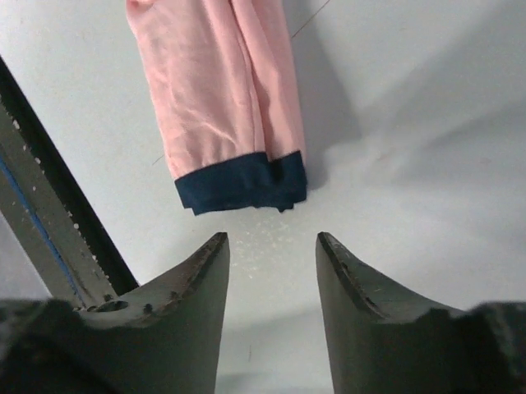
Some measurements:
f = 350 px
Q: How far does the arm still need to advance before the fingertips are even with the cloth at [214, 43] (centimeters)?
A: approx. 8.3 cm
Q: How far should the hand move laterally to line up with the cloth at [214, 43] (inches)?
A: 1.1 in to the left
